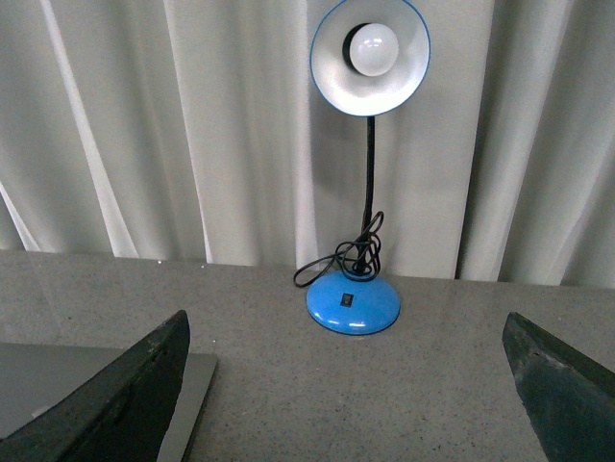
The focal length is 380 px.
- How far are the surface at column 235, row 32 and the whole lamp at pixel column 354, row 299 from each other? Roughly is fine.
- 394 millimetres
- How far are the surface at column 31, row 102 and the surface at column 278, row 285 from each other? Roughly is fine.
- 474 millimetres
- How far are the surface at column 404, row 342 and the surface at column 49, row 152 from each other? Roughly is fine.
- 631 millimetres
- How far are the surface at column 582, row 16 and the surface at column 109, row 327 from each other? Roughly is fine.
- 723 millimetres
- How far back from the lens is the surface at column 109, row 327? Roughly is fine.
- 527 millimetres
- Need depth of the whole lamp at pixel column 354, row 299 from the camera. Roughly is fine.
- 540 millimetres
